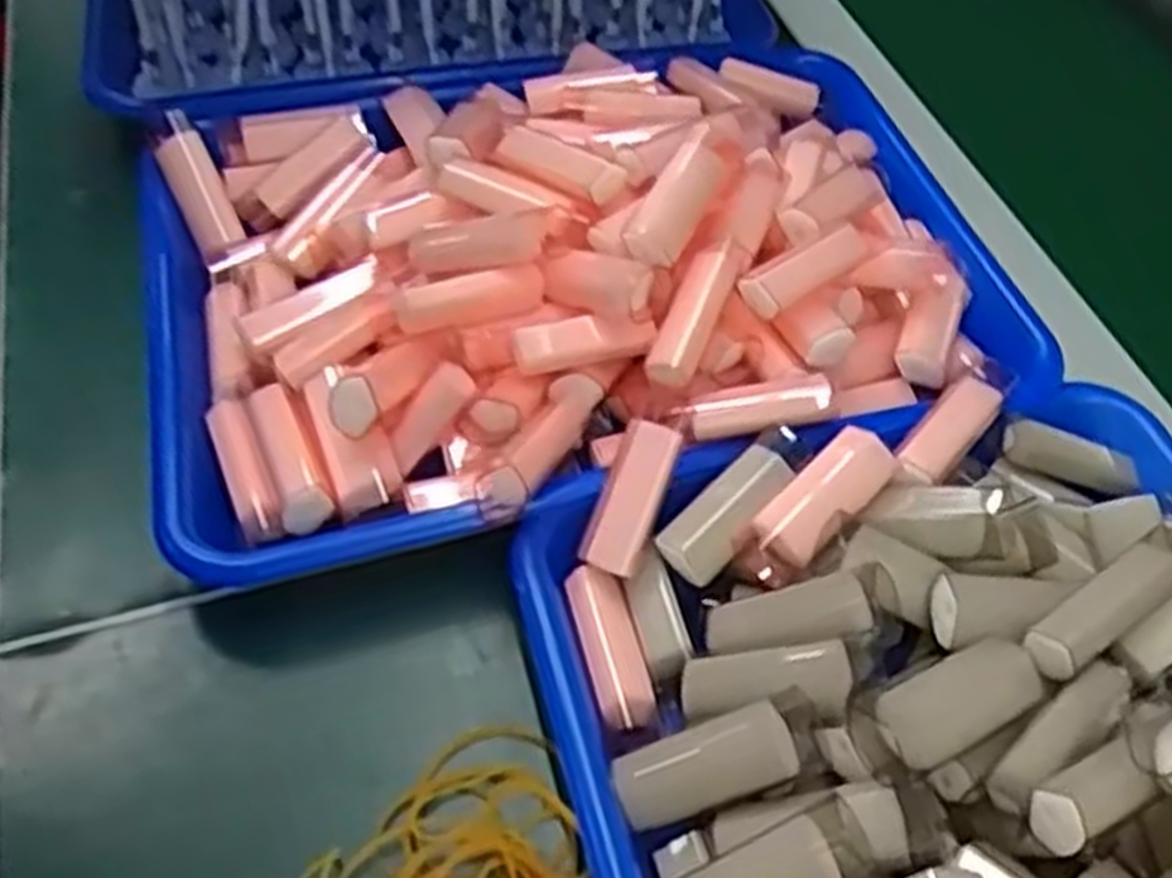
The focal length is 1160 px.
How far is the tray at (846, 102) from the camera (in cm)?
47.8
